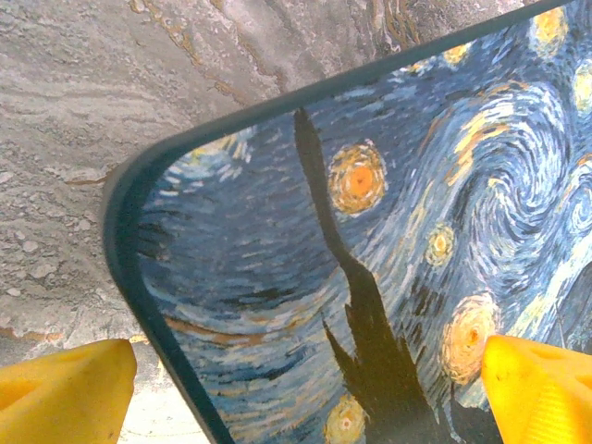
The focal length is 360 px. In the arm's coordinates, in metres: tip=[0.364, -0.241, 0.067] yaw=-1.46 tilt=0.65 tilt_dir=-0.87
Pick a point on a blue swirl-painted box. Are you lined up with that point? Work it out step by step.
Blue swirl-painted box: pixel (388, 231)
Spot straight below the gripper: (305, 359)
Offset right in the image ≈ 0.003 m
Offset up in the image ≈ 0.036 m
Image right, in the arm's axes = (cos(yaw), sin(yaw)) = (cos(-1.46), sin(-1.46)) = (0.111, -0.994)
Image up, in the arm's axes = (-sin(yaw), cos(yaw)) = (0.994, 0.111)
Move = offset right × image right + offset up × image up = 0.003 × (0.111, -0.994) + 0.036 × (0.994, 0.111) = (0.036, 0.001) m
Goal = tip + move = (0.364, -0.241) + (0.036, 0.001) = (0.400, -0.240) m
Length of the move = √(0.036² + 0.001²) = 0.036 m
Lined up (within 0.02 m)? 0.036 ≥ 0.02, so no
